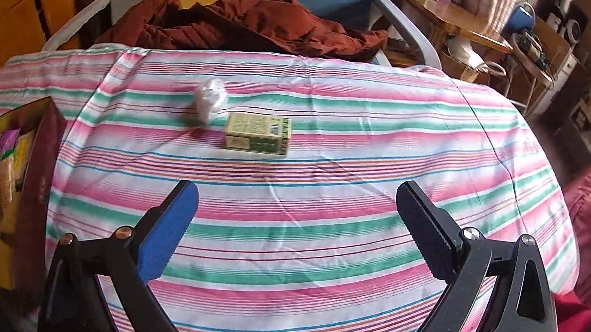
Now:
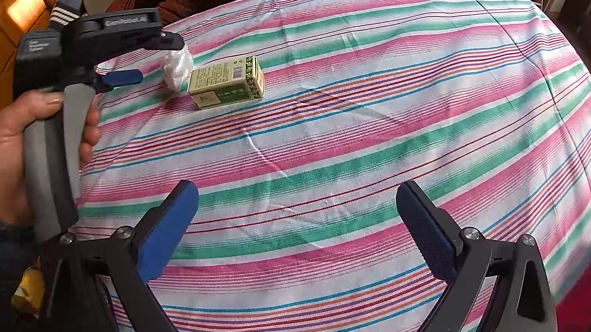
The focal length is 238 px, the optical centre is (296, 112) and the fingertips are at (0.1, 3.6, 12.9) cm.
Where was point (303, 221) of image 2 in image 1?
[309, 264]
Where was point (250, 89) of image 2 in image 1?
[280, 146]
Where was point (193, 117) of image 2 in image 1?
[219, 153]
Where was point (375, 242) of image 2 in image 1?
[362, 287]
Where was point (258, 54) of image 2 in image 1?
[286, 114]
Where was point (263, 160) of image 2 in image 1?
[281, 209]
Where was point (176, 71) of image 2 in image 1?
[214, 106]
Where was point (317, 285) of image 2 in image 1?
[313, 316]
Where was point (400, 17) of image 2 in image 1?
[406, 112]
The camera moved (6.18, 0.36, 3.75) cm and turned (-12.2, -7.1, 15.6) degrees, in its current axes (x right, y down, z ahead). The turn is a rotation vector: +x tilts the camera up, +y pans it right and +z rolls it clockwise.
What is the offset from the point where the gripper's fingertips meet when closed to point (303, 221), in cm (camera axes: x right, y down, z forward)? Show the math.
Match in image 1: (309, 264)
Lens distortion: too large to triangulate
Depth by eye ≈ 16.7 cm
Right of the camera ≈ 0.5 cm
Down from the camera ≈ 8.3 cm
Offset = (right, down, depth) - fingertips = (0.5, 8.3, 16.7) - (0.1, 3.6, 12.9) = (0.4, 4.7, 3.8) cm
Would the fingertips close on that exact spot? no
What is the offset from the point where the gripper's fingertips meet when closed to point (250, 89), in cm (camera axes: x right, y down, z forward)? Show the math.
Match in image 1: (280, 146)
Lens distortion: small
Corrected for the turn = (280, 146) rotated by (12.2, 7.1, -15.6) degrees = (312, 95)
Shift in x = 312 - 250 = 62 px
Pixels from centre = 312 - 296 = 16 px
Depth = (focal length * move right - pixels from centre * move ahead) / shift = (238 * 6.18 - 16 * 3.75) / 62 = (1470.84 - 60) / 62 = 1410.84 / 62 = 22.8 cm
Right of the camera = (x - centre x) * depth / focal length = (250 - 296) * 22.8 / 238 = -4.4 cm
Down from the camera = (y - centre y) * depth / focal length = (89 - 112) * 22.8 / 238 = -2.2 cm
Offset = (right, down, depth) - fingertips = (-4.4, -2.2, 22.8) - (0.1, 3.6, 12.9) = (-4.5, -5.8, 9.9) cm
Would the fingertips close on that exact spot? no
